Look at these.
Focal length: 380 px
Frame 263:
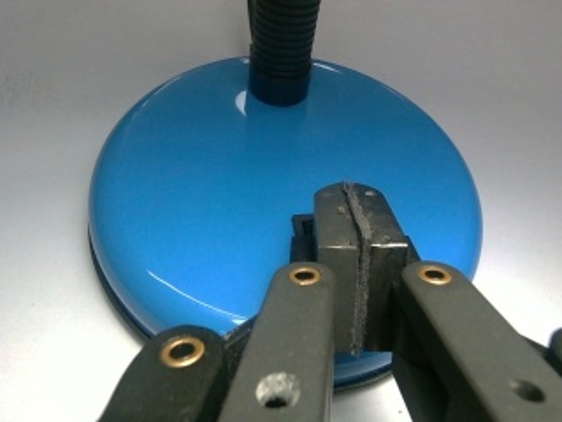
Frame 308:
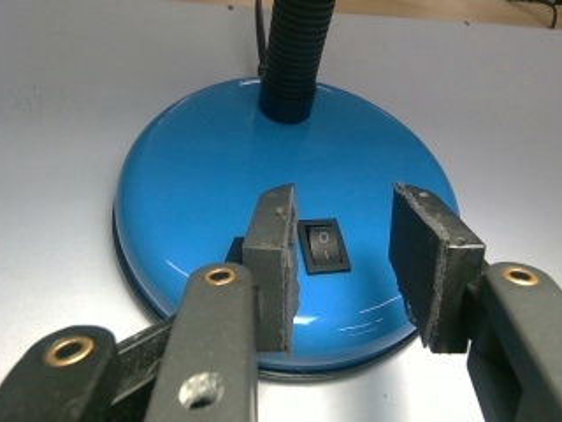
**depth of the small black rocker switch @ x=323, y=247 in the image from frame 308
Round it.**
13 cm

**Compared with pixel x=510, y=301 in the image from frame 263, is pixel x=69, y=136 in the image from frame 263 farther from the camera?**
Yes

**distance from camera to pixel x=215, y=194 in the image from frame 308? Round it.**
14 cm

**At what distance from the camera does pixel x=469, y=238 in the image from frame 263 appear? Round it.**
12 cm

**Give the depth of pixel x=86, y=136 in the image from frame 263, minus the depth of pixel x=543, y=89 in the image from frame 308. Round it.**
-11 cm

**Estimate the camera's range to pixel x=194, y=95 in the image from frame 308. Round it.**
17 cm

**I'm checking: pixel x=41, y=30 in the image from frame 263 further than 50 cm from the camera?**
No

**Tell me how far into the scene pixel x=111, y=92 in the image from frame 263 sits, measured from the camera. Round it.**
18 cm

